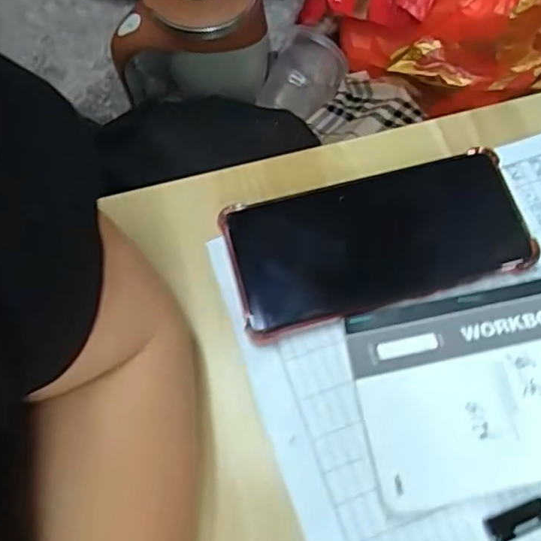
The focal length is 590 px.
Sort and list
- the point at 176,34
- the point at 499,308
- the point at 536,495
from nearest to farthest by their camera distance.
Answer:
1. the point at 536,495
2. the point at 499,308
3. the point at 176,34

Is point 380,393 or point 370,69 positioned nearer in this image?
point 380,393

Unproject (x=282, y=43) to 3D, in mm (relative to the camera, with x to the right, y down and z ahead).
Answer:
(12, -213, 561)

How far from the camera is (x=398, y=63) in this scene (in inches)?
19.88

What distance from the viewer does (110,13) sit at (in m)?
0.569

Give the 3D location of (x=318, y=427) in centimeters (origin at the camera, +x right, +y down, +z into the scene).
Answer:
(2.5, 8.0, 30.1)

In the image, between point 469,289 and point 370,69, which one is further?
point 370,69

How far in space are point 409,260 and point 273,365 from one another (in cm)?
9.3

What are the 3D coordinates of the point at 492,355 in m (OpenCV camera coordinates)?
(0.115, 0.044, 0.295)

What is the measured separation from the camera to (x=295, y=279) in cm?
31.3

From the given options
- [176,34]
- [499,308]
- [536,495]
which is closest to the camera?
[536,495]

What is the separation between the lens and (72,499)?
9.55 inches

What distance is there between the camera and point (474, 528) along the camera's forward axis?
0.903 feet

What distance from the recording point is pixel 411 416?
28.4cm

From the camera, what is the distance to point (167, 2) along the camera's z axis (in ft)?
1.521

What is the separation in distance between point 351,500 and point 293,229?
0.142m

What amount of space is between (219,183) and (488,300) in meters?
0.170

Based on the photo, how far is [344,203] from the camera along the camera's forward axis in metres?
0.323

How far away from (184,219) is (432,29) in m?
0.274

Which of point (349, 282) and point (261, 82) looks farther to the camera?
point (261, 82)

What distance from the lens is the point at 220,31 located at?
0.457 metres

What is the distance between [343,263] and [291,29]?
0.320 meters
